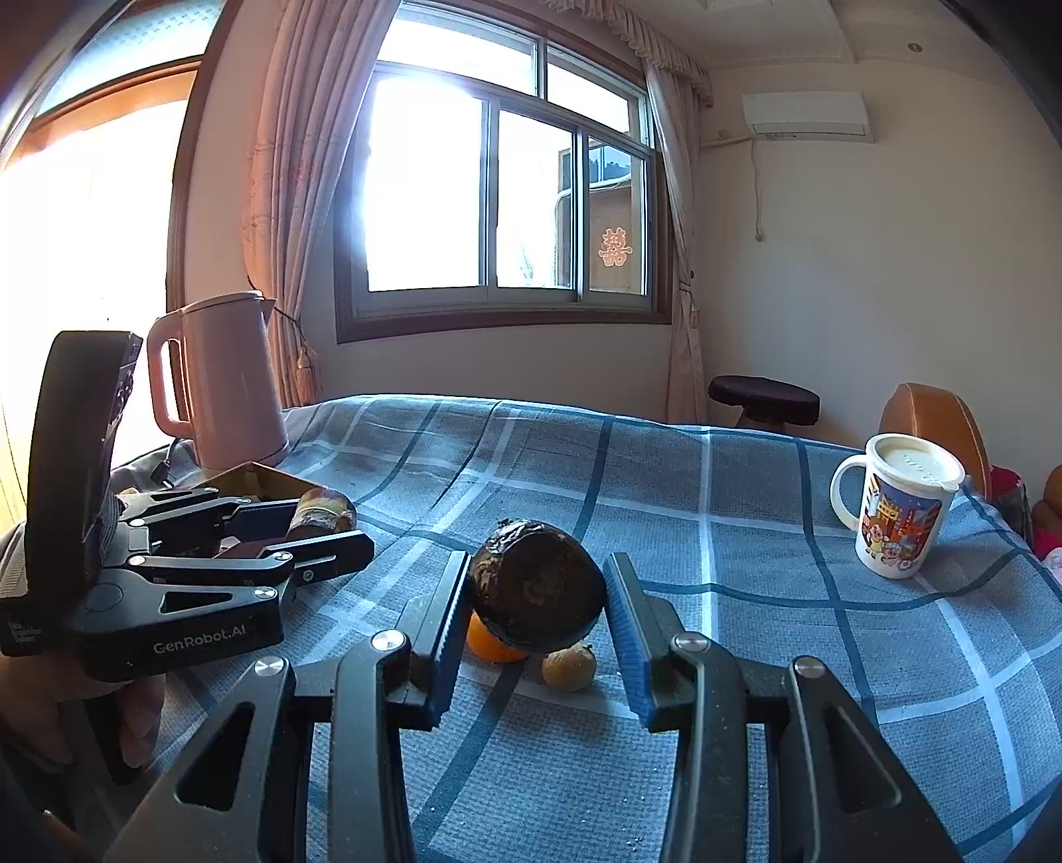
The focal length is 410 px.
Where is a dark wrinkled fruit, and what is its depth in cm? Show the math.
Pixel: (536, 582)
Edges: (482, 546), (589, 631)
Apparent size = sqrt((589 - 482)**2 + (631 - 546)**2) = 137 px
Physical size ~ 3.7 cm
Distance = focal length * physical size / apparent size = 410 * 3.7 / 137 = 11.1 cm
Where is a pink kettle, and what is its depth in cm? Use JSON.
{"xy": [233, 423], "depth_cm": 40.5}
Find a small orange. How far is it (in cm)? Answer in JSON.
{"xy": [481, 642], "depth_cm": 19.2}
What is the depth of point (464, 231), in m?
1.384
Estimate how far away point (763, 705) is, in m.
0.061
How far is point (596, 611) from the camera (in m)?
0.106
